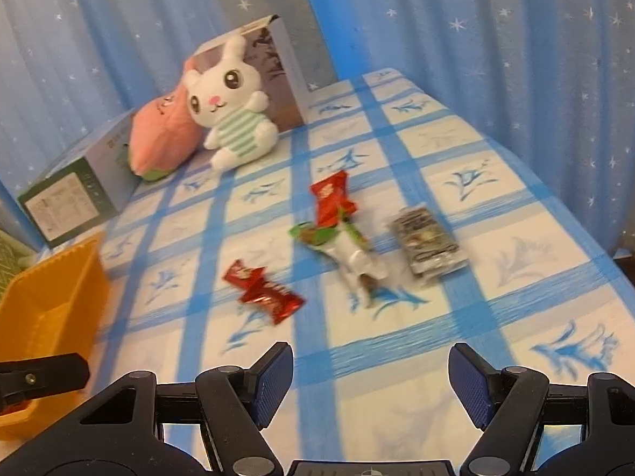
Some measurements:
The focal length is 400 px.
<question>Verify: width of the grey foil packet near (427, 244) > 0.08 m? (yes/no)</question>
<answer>no</answer>
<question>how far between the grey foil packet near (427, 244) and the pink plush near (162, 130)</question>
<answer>about 53.4 cm</answer>
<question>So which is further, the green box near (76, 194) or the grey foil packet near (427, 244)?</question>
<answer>the green box</answer>
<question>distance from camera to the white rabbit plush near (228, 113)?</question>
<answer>about 53.3 cm</answer>
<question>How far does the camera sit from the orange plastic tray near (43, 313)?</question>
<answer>about 45.0 cm</answer>
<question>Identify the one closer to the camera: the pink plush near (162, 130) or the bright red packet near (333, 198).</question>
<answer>the bright red packet</answer>
